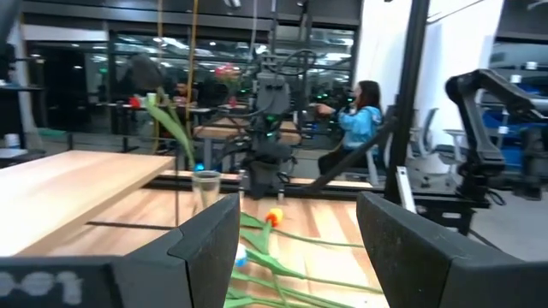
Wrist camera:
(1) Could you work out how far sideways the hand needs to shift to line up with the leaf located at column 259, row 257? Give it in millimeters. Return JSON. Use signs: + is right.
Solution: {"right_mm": -35}
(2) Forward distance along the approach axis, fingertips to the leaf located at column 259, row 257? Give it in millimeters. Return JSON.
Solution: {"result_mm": 246}
